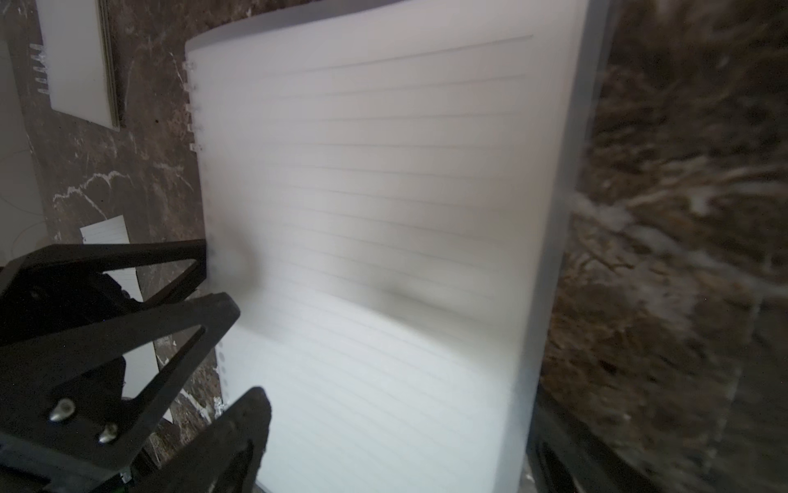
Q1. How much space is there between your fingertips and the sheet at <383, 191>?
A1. approx. 0.072 metres

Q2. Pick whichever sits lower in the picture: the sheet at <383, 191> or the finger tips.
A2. the finger tips

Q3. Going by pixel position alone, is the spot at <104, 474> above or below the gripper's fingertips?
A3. below

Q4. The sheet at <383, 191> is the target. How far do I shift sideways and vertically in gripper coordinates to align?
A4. left 0.004 metres, then up 0.056 metres

